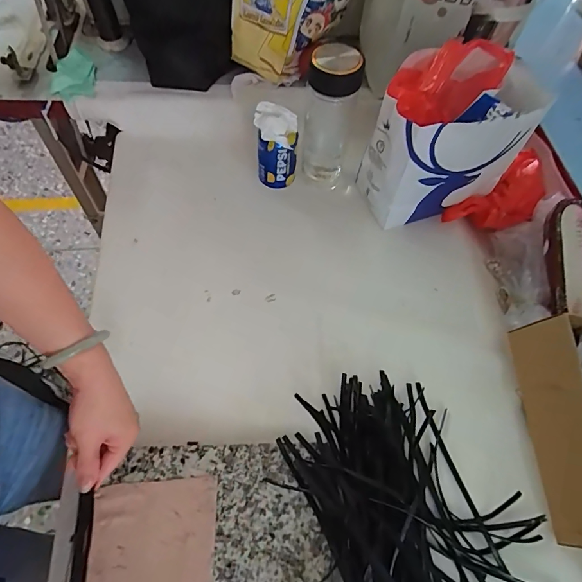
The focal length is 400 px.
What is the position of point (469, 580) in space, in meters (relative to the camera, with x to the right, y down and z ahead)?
(0.199, 0.322, 0.446)

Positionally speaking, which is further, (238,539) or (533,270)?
(533,270)

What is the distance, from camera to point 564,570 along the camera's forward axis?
45.5cm

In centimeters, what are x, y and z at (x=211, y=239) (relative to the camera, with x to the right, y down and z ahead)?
(-12.9, -8.2, 64.6)

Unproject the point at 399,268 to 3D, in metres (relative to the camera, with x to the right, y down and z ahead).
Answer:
(0.175, -0.037, 0.644)

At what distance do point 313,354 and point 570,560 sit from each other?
0.38m

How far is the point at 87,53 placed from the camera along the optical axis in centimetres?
79.1

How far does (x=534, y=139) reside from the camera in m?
0.74

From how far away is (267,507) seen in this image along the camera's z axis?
0.46 metres

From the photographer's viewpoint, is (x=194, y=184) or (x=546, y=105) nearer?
(x=546, y=105)

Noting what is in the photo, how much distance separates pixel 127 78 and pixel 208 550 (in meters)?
0.78

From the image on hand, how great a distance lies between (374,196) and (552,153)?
0.36 metres

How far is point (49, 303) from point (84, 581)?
0.962ft

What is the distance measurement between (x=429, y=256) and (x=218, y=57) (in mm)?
526

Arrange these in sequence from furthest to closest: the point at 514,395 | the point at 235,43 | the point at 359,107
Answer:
the point at 359,107 > the point at 235,43 > the point at 514,395

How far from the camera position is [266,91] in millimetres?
738

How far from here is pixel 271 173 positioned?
679mm

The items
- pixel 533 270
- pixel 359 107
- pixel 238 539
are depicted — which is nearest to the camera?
pixel 238 539

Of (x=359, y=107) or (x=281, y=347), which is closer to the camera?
(x=281, y=347)

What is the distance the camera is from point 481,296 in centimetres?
63.7

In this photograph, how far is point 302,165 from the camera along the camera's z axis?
699 mm

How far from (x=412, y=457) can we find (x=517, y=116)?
1.491 ft

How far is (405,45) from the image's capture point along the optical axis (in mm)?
674
